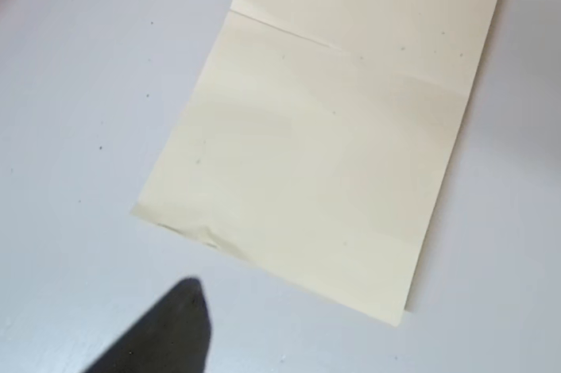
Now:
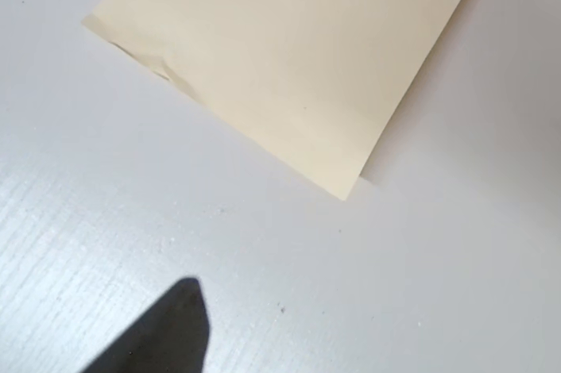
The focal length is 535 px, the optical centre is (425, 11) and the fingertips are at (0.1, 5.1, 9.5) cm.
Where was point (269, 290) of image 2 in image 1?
out of view
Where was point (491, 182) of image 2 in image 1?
[533, 275]
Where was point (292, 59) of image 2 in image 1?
[322, 198]
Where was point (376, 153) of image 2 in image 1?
[417, 275]
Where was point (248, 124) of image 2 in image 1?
[292, 271]
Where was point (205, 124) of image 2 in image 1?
[253, 280]
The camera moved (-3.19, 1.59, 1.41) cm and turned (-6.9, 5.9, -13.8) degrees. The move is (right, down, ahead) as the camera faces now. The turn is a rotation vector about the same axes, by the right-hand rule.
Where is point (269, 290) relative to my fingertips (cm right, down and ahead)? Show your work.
Same point in image 1: out of view, so can't triangulate
Depth by eye ≈ 23.4 cm
Right of the camera ≈ -6.8 cm
Down from the camera ≈ 11.4 cm
From the fingertips = (right, down, depth) - fingertips = (-6.8, 11.4, 23.4) - (0.1, 5.1, 9.5) = (-6.9, 6.3, 13.9) cm
Between the fingers? no
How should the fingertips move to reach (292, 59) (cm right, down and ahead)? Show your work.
Same point in image 1: (322, 198)
Lens distortion: small
With the camera's turn undone = (322, 198) rotated by (6.9, -5.9, 13.8) degrees = (234, 97)
Shift in x = 234 - 292 = -58 px
Pixels from centre = 234 - 425 = -191 px
Depth = (focal length × move right - pixels from centre × move ahead) / shift = (535 × (-3.19) - (-191) × 1.41) / (-58) = (-1706.65 - (-269.31)) / (-58) = -1437.34 / (-58) = 24.8 cm
Right of the camera = (x - centre x) × depth / focal length = (292 - 425) × 24.8 / 535 = -6.2 cm
Down from the camera = (y - centre y) × depth / focal length = (59 - 11) × 24.8 / 535 = 2.2 cm
From the fingertips = (right, down, depth) - fingertips = (-6.2, 2.2, 24.8) - (0.1, 5.1, 9.5) = (-6.3, -2.9, 15.3) cm
Between the fingers? no
